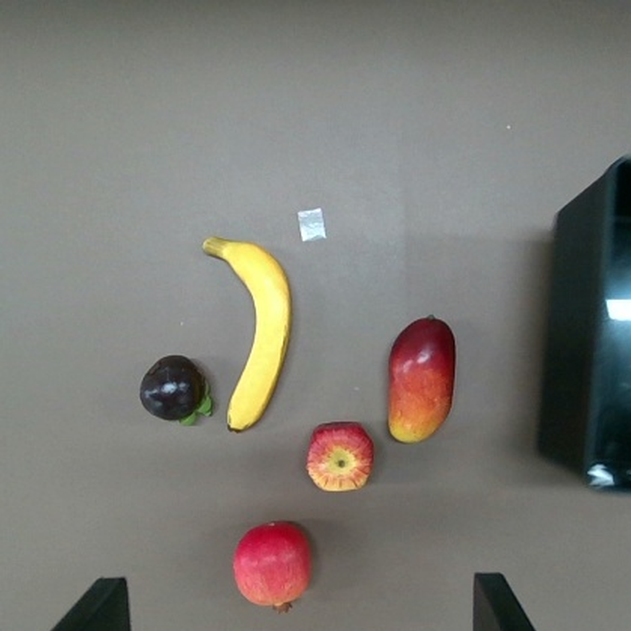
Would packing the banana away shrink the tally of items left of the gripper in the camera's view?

yes

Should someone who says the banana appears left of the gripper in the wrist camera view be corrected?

no

